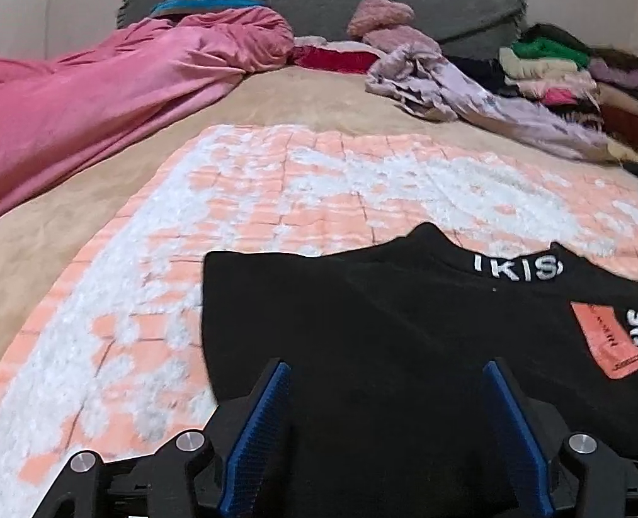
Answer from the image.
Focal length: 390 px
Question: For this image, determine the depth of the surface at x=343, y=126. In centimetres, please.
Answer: Maybe 66.0 cm.

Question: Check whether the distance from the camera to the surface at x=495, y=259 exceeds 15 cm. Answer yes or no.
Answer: Yes.

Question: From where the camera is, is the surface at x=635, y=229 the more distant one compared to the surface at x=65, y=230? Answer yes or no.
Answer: Yes.

